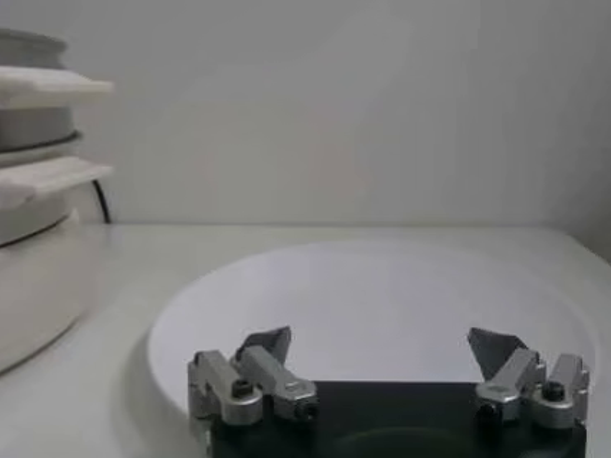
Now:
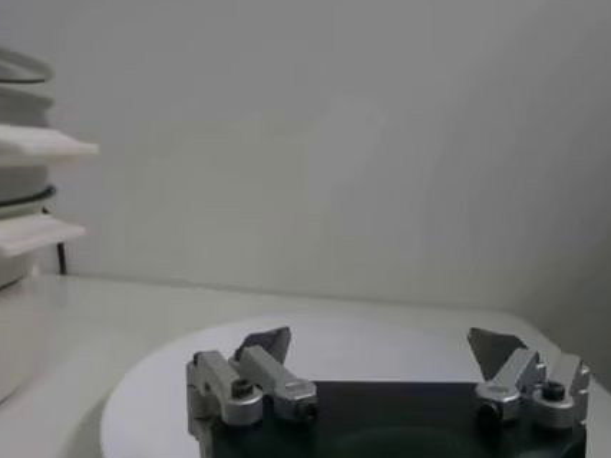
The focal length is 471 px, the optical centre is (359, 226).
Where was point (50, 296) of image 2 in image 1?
[95, 241]
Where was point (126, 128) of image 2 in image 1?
[145, 71]
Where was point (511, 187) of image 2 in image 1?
[545, 94]
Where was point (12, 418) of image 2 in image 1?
[74, 348]
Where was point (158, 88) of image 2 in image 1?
[170, 25]
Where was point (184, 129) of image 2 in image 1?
[201, 67]
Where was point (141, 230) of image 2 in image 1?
[173, 173]
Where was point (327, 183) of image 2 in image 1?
[351, 107]
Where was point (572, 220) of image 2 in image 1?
out of view
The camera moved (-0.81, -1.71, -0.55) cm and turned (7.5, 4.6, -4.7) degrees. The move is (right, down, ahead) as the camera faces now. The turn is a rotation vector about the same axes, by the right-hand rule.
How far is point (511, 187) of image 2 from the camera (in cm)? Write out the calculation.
Match in image 1: (545, 94)
Lens distortion: small
With the camera's turn undone = (545, 94) rotated by (-7.5, -4.6, 4.7) degrees = (506, 174)
Shift in y = 174 − 187 = -13 px
Pixels from centre = 174 − 226 = -52 px
Depth = (focal length × move down − pixels from centre × move ahead) / shift = (471 × (-1.71) − (-52) × (-0.55)) / (-13) = (-805.41 − 28.6) / (-13) = -834.01 / (-13) = 64.2 cm
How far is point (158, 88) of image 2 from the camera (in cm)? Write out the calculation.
Match in image 1: (170, 25)
Lens distortion: small
With the camera's turn undone = (170, 25) rotated by (-7.5, -4.6, 4.7) degrees = (150, 73)
Shift in y = 73 − 88 = -15 px
Pixels from centre = 73 − 226 = -153 px
Depth = (focal length × move down − pixels from centre × move ahead) / shift = (471 × (-1.71) − (-153) × (-0.55)) / (-15) = (-805.41 − 84.15) / (-15) = -889.56 / (-15) = 59.3 cm
